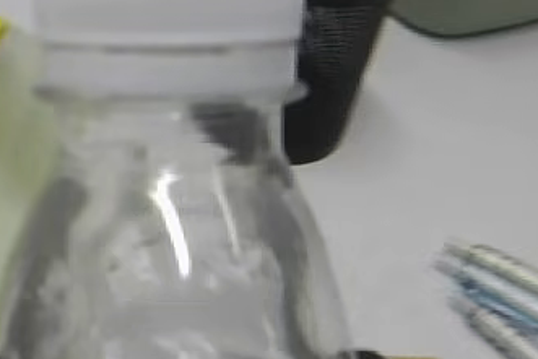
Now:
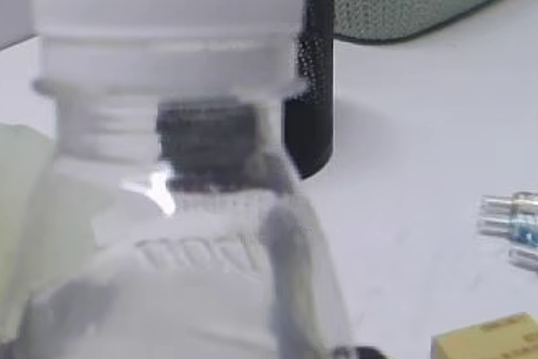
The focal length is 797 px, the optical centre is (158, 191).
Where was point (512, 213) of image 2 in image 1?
[466, 261]
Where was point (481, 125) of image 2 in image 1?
[481, 158]
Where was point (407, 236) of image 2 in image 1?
[375, 250]
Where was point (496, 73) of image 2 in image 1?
[517, 105]
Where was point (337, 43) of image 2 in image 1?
[391, 19]
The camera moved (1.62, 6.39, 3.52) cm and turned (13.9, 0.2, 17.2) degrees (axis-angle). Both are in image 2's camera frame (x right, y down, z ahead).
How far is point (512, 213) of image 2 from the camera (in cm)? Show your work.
In image 1: (466, 261)
Lens distortion: small
With the camera's turn undone = (466, 261) rotated by (-13.9, -0.2, -17.2) degrees = (511, 361)
Parallax in y = 361 - 213 = 148 px
Pixels from centre = 361 - 191 = 170 px
Depth = (focal length * move down - pixels from centre * move ahead) / parallax = (797 * 6.39 - 170 * 3.52) / 148 = (5092.83 - 598.4) / 148 = 4494.43 / 148 = 30.4 cm
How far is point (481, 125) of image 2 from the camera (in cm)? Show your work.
In image 1: (481, 158)
Lens distortion: small
With the camera's turn undone = (481, 158) rotated by (-13.9, -0.2, -17.2) degrees = (484, 255)
Parallax in y = 255 - 125 = 130 px
Pixels from centre = 255 - 191 = 64 px
Depth = (focal length * move down - pixels from centre * move ahead) / parallax = (797 * 6.39 - 64 * 3.52) / 130 = (5092.83 - 225.28) / 130 = 4867.55 / 130 = 37.4 cm
